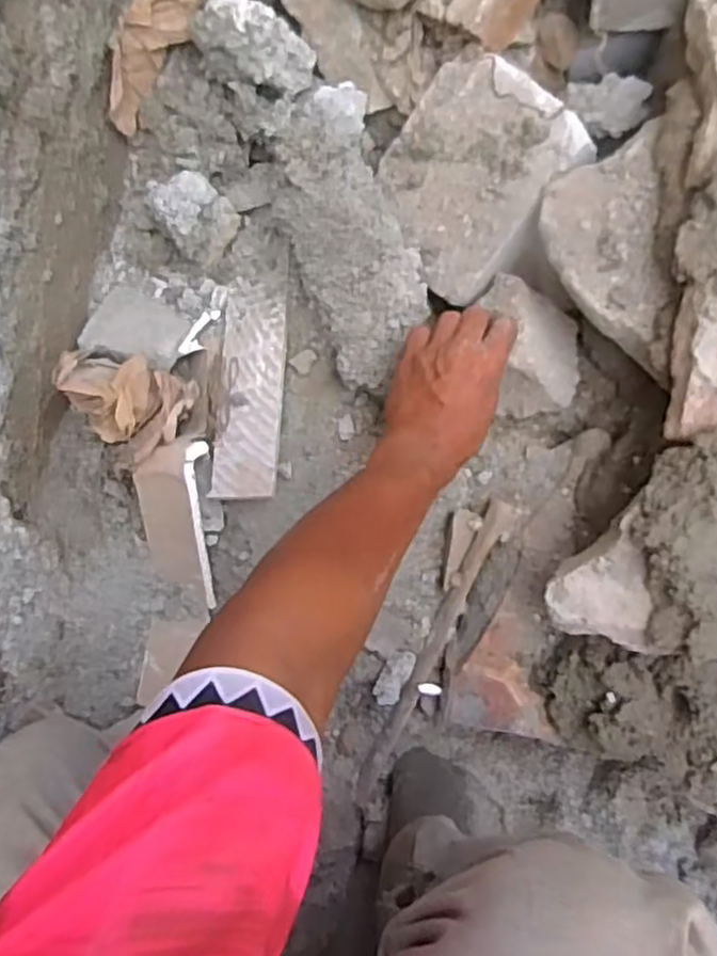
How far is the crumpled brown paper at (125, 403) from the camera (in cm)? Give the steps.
Opposite edges: (55, 368), (177, 434)
Real span ≈ 11.2 cm
Span in the image = √((177 − 55)² + (434 − 368)²) = 139 px
Focal length ≈ 740 px
Distance = focal length × real span ÷ span in the image = 740 × 11.2 ÷ 139 = 59.6 cm
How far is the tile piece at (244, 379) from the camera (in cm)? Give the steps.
Opposite edges: (249, 283), (241, 501)
Real span ≈ 18.7 cm
Span in the image = √((249 − 241)² + (501 − 283)²) = 218 px
Distance = focal length × real span ÷ span in the image = 740 × 18.7 ÷ 218 = 63.5 cm
